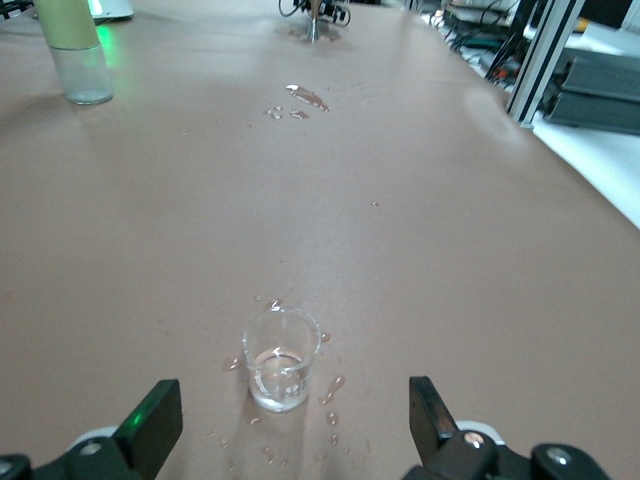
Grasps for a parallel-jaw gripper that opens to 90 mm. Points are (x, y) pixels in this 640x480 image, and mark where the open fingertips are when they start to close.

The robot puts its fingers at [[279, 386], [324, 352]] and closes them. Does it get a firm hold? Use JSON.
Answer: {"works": true}

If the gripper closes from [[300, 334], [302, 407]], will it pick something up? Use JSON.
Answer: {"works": false, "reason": "slips"}

